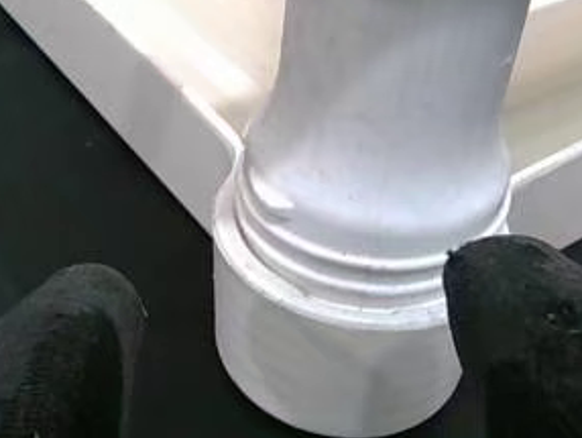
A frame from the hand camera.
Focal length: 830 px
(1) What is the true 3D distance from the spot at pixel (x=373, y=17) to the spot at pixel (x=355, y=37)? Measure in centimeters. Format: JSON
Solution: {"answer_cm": 0.5}
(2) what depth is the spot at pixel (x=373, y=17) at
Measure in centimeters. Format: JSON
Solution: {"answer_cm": 11.7}
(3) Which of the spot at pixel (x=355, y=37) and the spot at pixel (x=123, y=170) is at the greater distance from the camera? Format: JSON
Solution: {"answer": "spot at pixel (x=123, y=170)"}
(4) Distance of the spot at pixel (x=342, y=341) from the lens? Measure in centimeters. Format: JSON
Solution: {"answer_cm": 14.8}
